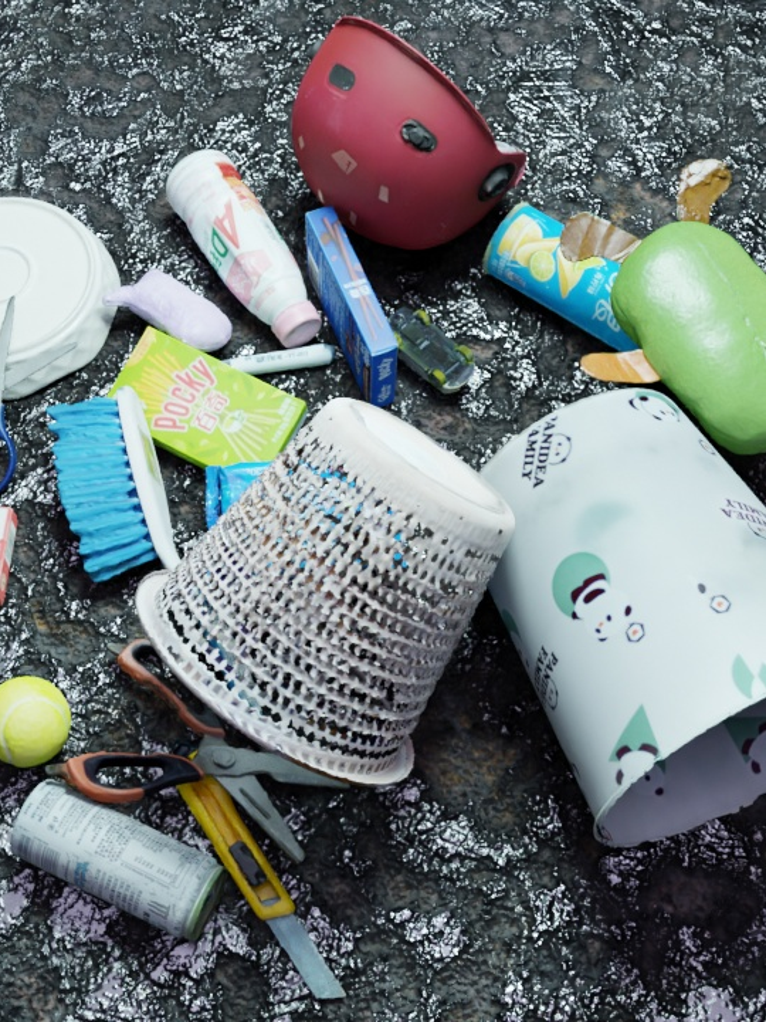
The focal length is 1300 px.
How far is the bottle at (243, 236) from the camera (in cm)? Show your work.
Opposite edges: (184, 157), (307, 343)
Physical size across the view ≈ 19.7 cm
Size in the image = √((307 − 184)² + (343 − 157)²) = 223 px
Distance = focal length × physical size ÷ size in the image = 1300 × 19.7 ÷ 223 = 114.8 cm
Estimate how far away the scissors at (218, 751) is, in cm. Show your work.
Opposite edges: (131, 640), (340, 788)
Physical size across the view ≈ 18.7 cm
Size in the image = √((340 − 131)² + (788 − 640)²) = 256 px
Distance = focal length × physical size ÷ size in the image = 1300 × 18.7 ÷ 256 = 95.0 cm
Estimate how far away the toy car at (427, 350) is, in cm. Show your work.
Opposite edges: (390, 315), (468, 384)
Physical size across the view ≈ 8.9 cm
Size in the image = √((468 − 390)² + (384 − 315)²) = 104 px
Distance = focal length × physical size ÷ size in the image = 1300 × 8.9 ÷ 104 = 111.2 cm
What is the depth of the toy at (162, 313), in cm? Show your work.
Opposite edges: (117, 288), (228, 342)
Physical size across the view ≈ 10.7 cm
Size in the image = √((228 − 117)² + (342 − 288)²) = 123 px
Distance = focal length × physical size ÷ size in the image = 1300 × 10.7 ÷ 123 = 113.1 cm
